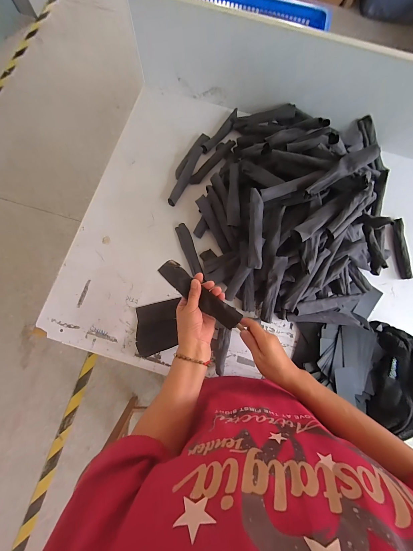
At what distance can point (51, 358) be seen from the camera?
137.0cm

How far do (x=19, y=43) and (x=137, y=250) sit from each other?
2.42 metres

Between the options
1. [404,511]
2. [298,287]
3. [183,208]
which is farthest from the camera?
[183,208]

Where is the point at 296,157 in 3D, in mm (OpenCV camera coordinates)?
(212, -277, 564)

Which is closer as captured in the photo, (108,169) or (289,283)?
(289,283)

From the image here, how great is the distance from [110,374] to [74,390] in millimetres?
210

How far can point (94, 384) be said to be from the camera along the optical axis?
4.386 feet

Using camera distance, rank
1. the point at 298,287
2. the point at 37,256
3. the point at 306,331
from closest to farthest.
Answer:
1. the point at 298,287
2. the point at 306,331
3. the point at 37,256

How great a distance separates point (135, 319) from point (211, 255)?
0.908ft

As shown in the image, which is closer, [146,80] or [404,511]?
[404,511]

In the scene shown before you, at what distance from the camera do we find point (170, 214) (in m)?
0.73

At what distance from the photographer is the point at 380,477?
243mm

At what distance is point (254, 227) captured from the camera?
0.57m

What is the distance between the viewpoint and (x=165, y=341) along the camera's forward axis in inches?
24.76

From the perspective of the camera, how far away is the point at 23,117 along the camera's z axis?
172.7cm

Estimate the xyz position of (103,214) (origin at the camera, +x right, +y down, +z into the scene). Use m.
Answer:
(-0.310, -0.183, 0.718)

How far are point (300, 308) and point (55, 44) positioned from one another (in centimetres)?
269.1

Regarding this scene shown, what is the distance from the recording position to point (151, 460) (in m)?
0.32

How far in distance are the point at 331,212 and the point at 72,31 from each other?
8.613 ft

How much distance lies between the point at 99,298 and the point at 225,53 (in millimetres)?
830

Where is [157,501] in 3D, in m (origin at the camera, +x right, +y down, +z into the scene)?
(-0.046, 0.210, 0.223)

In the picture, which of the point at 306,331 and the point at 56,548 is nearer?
the point at 56,548

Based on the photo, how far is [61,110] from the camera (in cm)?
176.2
